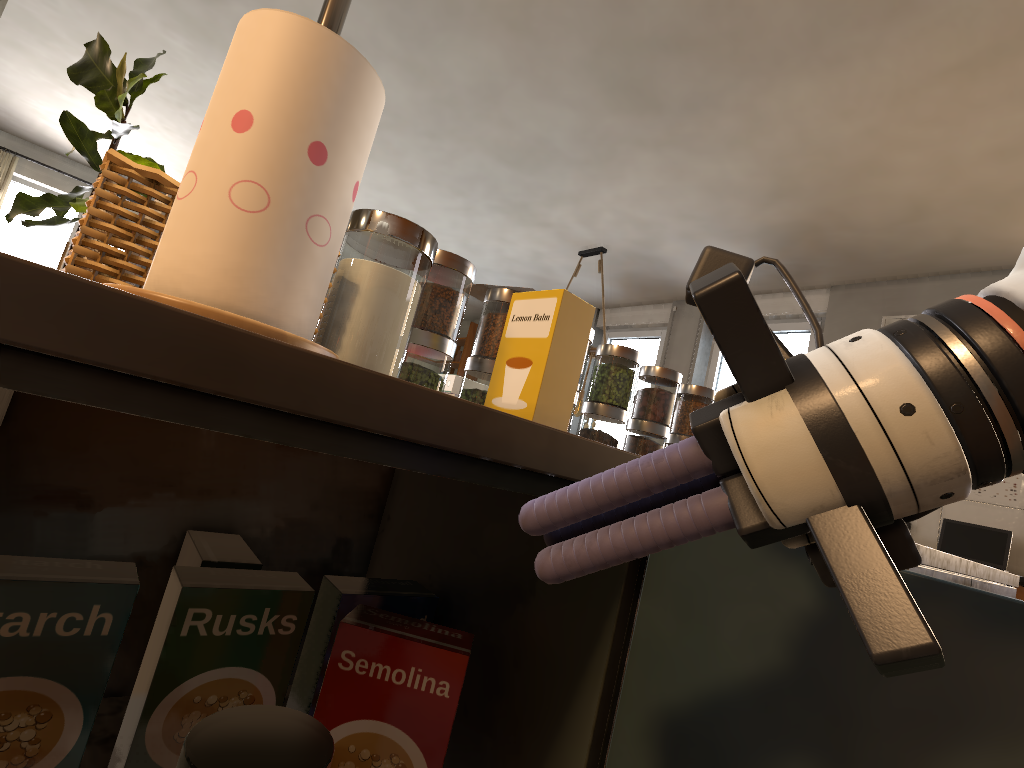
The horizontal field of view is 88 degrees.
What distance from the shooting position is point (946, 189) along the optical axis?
8.079ft

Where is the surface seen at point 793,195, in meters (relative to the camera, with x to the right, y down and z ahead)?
(1.487, -0.995, 2.790)

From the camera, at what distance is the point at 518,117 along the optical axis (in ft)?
8.918

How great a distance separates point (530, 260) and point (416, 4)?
253.4 centimetres

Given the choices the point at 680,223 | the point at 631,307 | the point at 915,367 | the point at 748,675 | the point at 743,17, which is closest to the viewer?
the point at 915,367

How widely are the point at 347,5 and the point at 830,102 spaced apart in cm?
231.9

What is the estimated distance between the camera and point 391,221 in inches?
26.14

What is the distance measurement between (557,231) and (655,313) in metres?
1.444

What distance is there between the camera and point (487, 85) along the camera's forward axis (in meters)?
2.539

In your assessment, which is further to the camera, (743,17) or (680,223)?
(680,223)

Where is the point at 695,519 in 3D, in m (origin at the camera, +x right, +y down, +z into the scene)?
(0.074, 0.054, 0.212)

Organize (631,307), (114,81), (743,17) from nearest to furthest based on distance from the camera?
(743,17) < (114,81) < (631,307)

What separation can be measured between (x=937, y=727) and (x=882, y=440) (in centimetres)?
19.5

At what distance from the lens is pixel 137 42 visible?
9.495 feet

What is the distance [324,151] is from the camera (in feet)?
1.427

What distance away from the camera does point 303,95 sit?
0.422m

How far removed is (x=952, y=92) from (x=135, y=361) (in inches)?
106.79

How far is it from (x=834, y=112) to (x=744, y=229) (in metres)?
1.076

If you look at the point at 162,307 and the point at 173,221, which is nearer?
the point at 162,307

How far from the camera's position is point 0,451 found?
0.495 meters

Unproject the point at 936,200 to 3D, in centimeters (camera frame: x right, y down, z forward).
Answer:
(205.2, -88.7, 255.4)

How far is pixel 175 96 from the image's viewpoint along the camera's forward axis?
335.7 centimetres

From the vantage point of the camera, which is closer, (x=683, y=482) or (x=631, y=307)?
(x=683, y=482)
